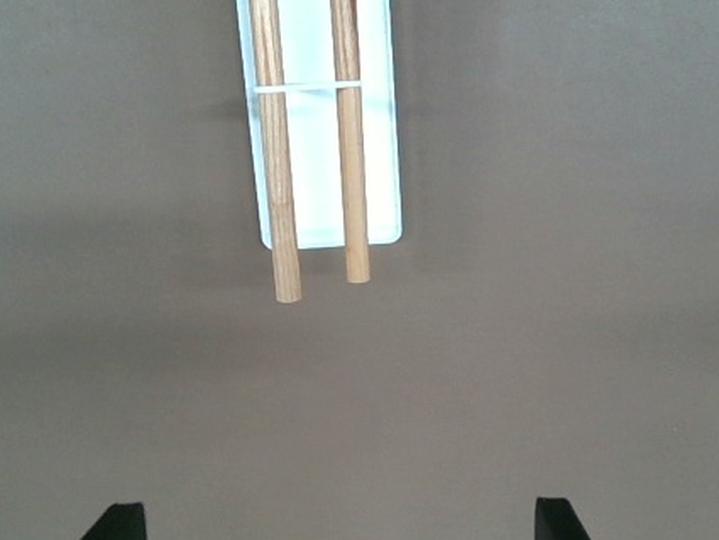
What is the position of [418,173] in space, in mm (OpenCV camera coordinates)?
(45, -72, 490)

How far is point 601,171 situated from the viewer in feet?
1.604

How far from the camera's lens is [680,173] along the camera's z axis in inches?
19.26

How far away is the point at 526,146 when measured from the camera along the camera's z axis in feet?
1.589

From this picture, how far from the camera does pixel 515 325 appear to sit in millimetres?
521

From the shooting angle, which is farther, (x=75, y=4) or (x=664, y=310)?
(x=664, y=310)

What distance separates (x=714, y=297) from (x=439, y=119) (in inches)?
10.46

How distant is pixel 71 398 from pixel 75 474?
0.229 ft

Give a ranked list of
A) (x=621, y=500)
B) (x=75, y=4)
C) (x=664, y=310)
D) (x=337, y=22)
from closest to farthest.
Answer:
(x=337, y=22) < (x=75, y=4) < (x=664, y=310) < (x=621, y=500)

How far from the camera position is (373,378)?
53.3 cm

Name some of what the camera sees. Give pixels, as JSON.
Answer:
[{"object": "rack", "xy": [310, 73]}]

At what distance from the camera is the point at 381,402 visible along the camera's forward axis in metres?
0.539

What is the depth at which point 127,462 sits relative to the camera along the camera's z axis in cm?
55.3

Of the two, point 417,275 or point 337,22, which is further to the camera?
point 417,275

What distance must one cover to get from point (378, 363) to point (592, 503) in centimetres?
23.1

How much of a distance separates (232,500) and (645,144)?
17.39 inches

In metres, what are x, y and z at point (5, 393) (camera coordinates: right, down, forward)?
(-0.284, 0.099, 0.536)

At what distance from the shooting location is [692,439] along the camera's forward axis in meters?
0.548
